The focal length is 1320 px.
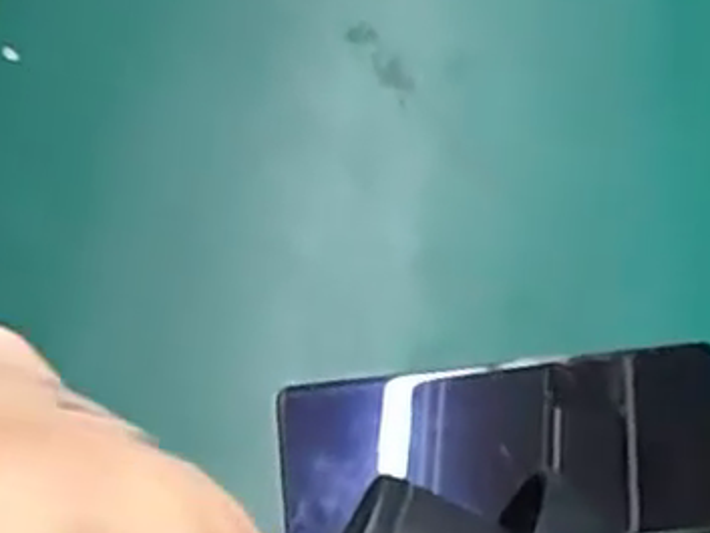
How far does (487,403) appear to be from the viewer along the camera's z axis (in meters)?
0.474

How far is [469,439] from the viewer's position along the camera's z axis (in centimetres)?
46.9

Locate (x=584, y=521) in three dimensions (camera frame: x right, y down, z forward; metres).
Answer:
(0.066, 0.073, 0.378)

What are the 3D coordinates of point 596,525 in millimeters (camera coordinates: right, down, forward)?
(69, 74, 377)

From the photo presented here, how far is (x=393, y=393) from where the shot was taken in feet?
1.562

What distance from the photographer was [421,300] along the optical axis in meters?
0.510

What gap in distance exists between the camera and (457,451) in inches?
18.44

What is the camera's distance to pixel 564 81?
588 mm

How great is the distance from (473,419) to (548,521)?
9.6cm

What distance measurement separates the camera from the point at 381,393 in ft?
1.565

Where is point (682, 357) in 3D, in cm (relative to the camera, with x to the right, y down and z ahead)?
(12.1, 3.3, 48.1)

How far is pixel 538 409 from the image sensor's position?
0.473 metres

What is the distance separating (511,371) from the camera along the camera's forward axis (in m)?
0.480
